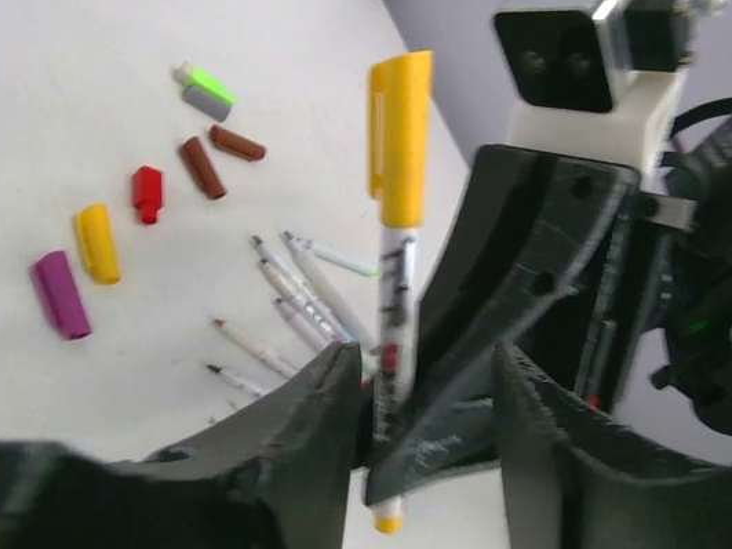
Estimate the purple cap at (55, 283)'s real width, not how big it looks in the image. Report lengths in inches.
approx. 0.6 inches
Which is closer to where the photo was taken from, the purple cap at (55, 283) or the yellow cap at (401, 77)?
the yellow cap
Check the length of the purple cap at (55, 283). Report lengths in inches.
approx. 1.6 inches
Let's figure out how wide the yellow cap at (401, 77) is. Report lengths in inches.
approx. 0.6 inches
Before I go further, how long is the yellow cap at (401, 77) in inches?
approx. 1.6 inches
